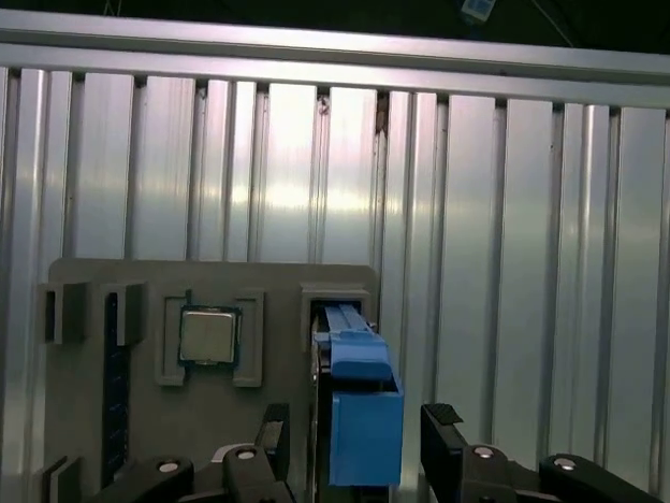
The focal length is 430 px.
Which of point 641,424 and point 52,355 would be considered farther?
point 641,424

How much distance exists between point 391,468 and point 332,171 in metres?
0.199

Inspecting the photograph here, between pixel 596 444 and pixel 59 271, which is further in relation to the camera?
pixel 596 444

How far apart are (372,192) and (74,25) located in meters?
0.222

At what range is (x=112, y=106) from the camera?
0.276 m

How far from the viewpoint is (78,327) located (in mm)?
256

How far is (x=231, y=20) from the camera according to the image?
1.104 meters

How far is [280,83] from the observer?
28.3 cm

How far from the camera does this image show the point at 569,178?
291 mm

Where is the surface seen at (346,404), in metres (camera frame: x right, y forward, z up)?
(0.003, 0.120, -0.043)

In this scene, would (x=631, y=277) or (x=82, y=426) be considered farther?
(x=631, y=277)

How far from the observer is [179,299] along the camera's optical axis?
0.259 m

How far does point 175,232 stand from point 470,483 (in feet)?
0.773

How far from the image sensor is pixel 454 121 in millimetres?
287

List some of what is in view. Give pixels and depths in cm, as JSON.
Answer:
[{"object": "grey holder tray", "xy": [151, 288], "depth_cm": 26.4}, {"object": "small silver CPU chip", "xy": [209, 338], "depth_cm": 25.5}, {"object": "disk", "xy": [360, 420], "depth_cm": 12.0}]

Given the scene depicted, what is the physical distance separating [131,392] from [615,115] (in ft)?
1.224

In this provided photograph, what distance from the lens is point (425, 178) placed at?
0.286m

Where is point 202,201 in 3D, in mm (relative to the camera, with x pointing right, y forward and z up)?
(-87, 279, 33)
